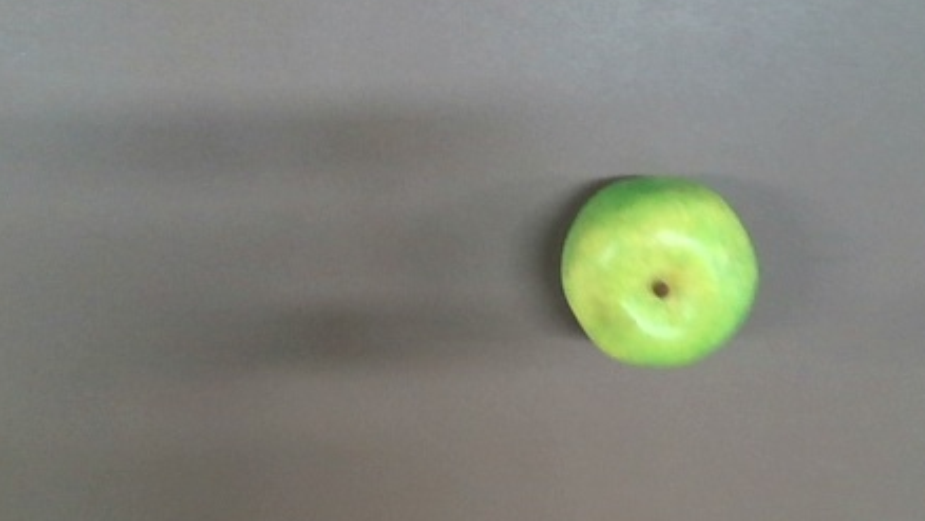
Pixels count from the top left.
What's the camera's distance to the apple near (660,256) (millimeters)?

I'd estimate 323 millimeters.

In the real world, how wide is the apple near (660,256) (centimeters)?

7.9 centimeters or so.

